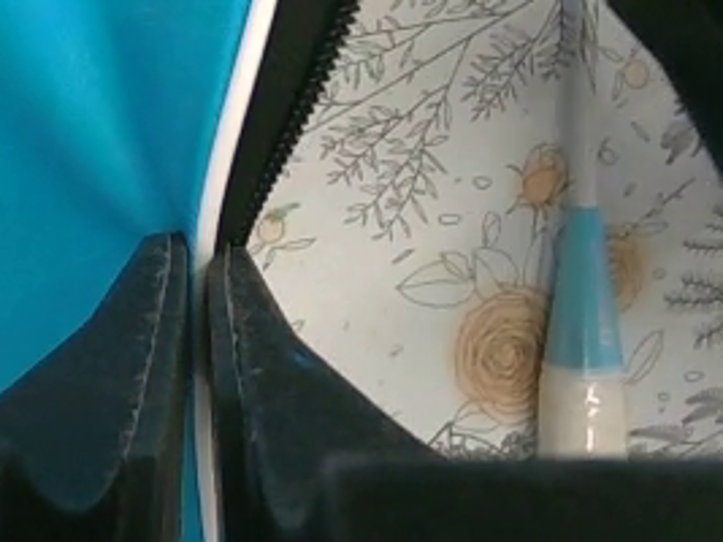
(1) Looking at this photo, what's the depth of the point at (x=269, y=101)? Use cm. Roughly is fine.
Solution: Depth: 13 centimeters.
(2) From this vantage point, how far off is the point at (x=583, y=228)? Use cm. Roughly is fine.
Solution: Maybe 33 centimeters.
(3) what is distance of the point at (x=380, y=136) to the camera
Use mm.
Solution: Depth: 316 millimeters.
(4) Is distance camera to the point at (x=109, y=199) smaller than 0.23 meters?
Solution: Yep.
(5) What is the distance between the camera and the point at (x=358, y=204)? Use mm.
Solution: The point at (x=358, y=204) sits about 316 millimeters away.
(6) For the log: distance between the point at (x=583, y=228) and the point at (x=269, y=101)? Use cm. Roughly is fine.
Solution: I get 22 centimeters.
